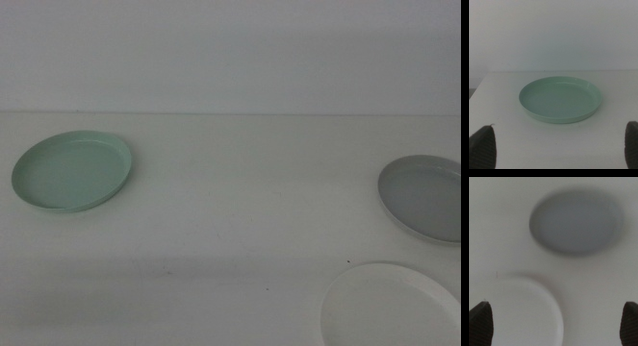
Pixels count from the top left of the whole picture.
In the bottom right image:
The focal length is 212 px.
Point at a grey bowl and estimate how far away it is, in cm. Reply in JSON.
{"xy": [575, 221], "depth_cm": 43.8}
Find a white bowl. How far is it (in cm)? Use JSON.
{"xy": [524, 315], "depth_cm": 35.7}
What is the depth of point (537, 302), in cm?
36.3
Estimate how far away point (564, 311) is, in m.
0.351
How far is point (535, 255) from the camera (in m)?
0.414
